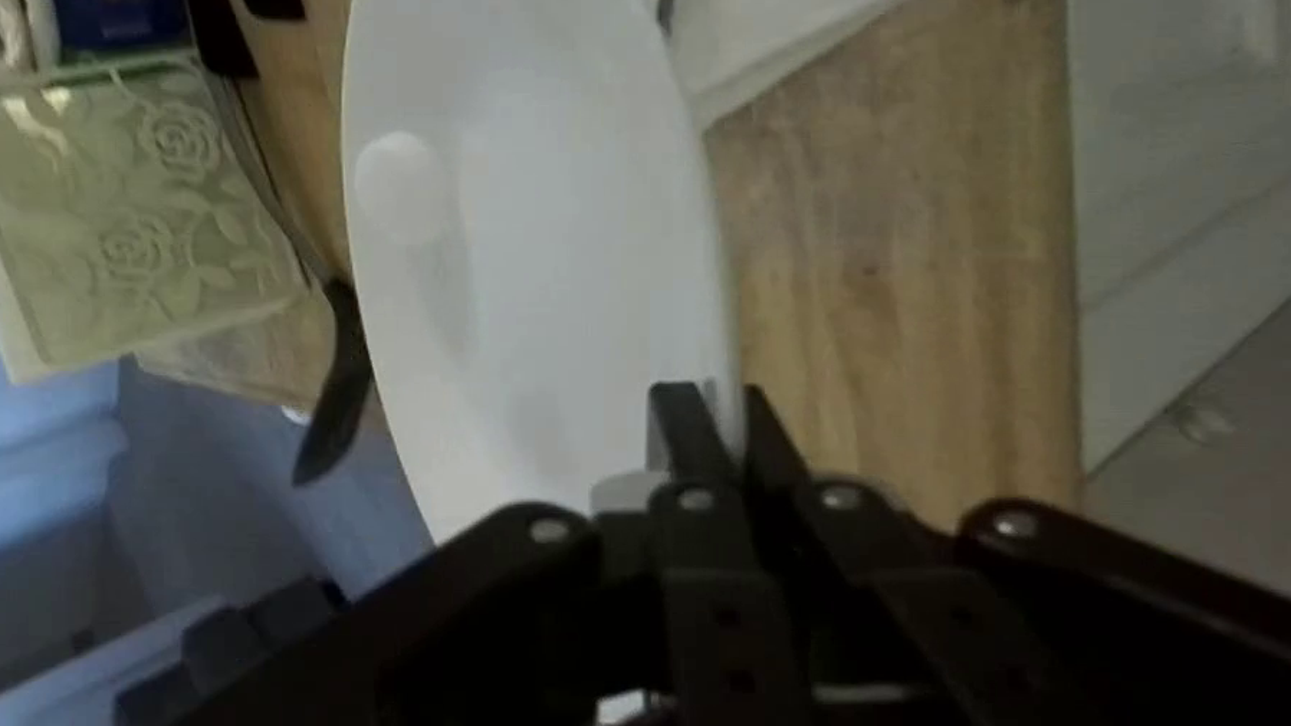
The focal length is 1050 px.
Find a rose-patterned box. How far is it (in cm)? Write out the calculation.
Pixel: (125, 212)
Edge pixels: (82, 63), (157, 347)
Size in pixels = sqrt((157 - 82)^2 + (347 - 63)^2) = 294 px
Actual size ≈ 16.8 cm
Distance from the camera = focal length * actual size / size in pixels = 1050 * 16.8 / 294 = 60.0 cm
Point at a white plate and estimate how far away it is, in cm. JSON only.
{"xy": [528, 151], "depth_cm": 20.6}
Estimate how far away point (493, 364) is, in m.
0.24
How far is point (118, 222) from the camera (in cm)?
58.4
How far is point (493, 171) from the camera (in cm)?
21.6
